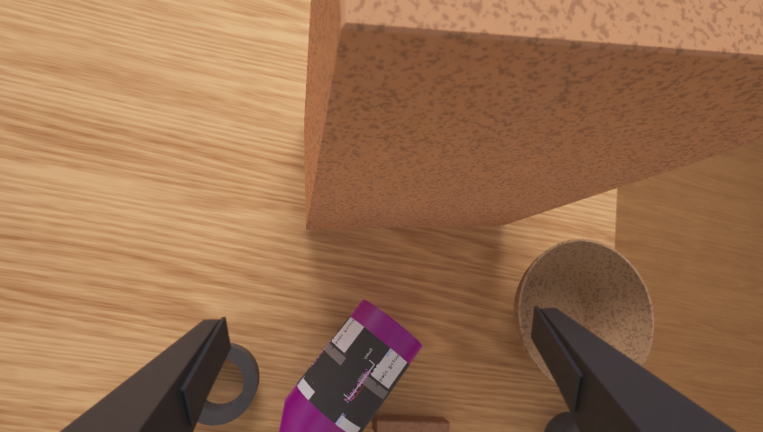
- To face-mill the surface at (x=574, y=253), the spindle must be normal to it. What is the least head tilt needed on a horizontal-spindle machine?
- 25 degrees.
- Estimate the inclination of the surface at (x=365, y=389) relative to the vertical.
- 77 degrees.
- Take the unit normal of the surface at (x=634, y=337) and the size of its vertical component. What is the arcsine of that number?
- 22 degrees.
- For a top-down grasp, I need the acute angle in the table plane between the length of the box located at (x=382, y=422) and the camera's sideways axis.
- 5 degrees.
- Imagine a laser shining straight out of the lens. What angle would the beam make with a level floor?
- 75 degrees.
